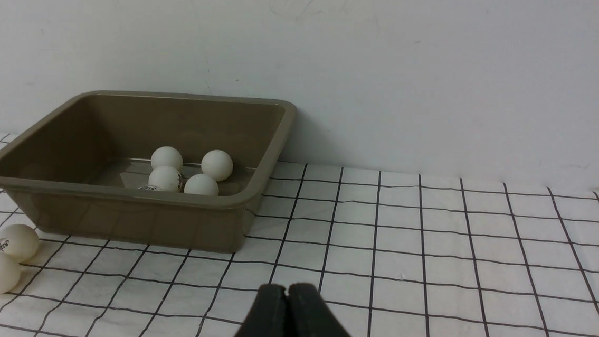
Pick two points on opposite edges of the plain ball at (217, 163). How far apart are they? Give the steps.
Real size ~ 3.9 cm
Opposite edges: (204, 156), (231, 172)
Apparent size = sqrt((231 - 204)**2 + (172 - 156)**2) = 31 px
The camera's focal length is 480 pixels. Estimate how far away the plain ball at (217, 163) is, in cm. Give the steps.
Distance from the camera = focal length * real size / apparent size = 480 * 3.9 / 31 = 60.4 cm
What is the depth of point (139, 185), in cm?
61.8
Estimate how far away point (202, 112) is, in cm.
61.2
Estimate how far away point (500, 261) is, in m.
0.474
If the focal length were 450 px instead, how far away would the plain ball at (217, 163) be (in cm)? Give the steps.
Distance from the camera = focal length * real size / apparent size = 450 * 3.9 / 31 = 56.6 cm
